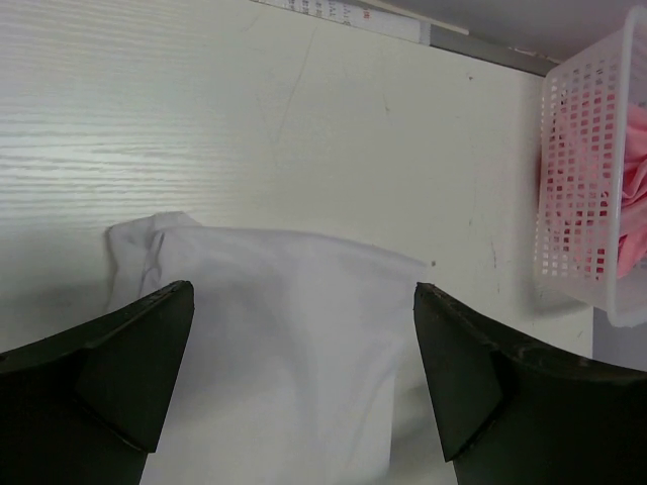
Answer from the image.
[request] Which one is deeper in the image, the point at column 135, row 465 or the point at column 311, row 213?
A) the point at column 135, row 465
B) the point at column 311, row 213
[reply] B) the point at column 311, row 213
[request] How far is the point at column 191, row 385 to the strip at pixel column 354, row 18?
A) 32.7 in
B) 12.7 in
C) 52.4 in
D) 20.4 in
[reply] B) 12.7 in
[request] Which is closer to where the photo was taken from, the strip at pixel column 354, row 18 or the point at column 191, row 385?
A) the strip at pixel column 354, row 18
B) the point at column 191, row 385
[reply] B) the point at column 191, row 385
